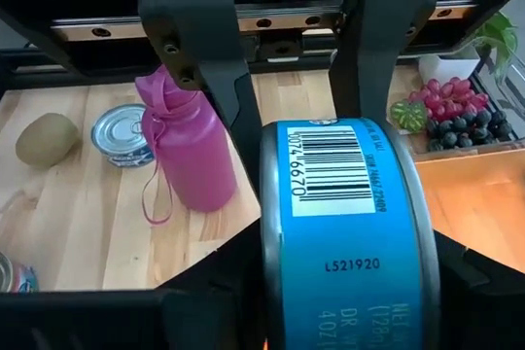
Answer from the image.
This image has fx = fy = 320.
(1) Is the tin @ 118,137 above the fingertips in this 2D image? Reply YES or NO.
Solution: YES
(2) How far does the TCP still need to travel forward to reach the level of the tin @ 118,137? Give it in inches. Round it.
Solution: 11 in
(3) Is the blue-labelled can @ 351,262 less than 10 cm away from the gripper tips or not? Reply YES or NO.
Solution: YES
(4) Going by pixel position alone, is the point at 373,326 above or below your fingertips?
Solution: Below
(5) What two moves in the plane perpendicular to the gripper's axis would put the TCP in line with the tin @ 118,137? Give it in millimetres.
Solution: Left by 249 mm, then down by 43 mm
